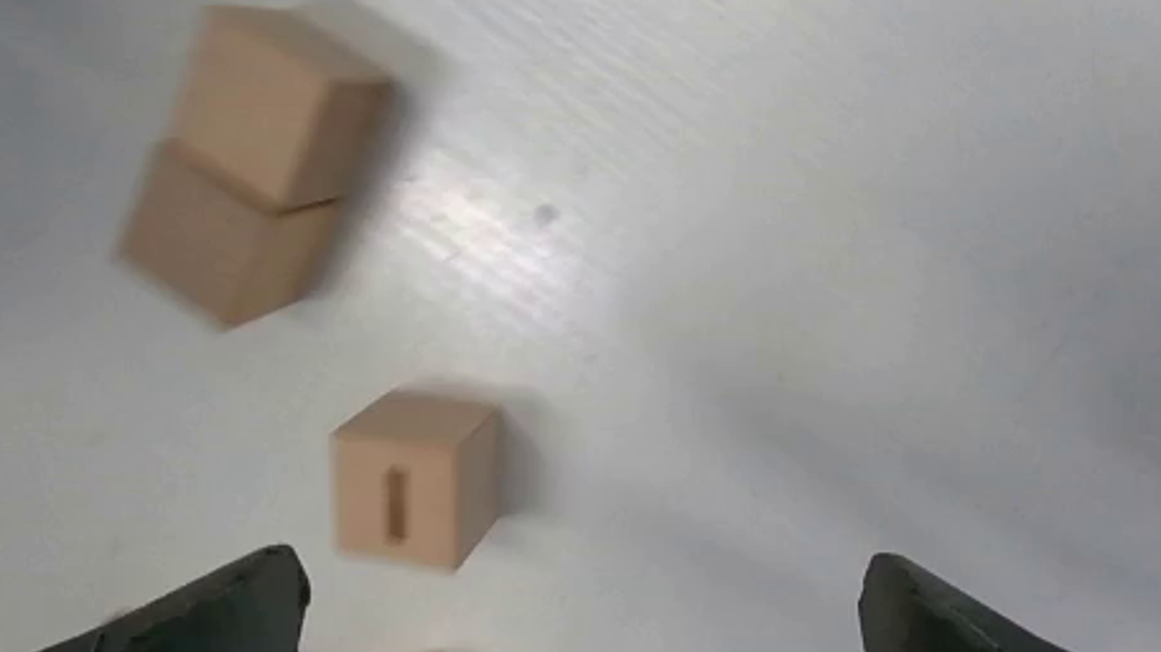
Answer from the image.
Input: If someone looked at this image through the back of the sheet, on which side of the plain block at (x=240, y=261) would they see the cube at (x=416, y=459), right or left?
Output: left
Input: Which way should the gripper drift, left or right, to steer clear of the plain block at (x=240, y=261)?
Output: right
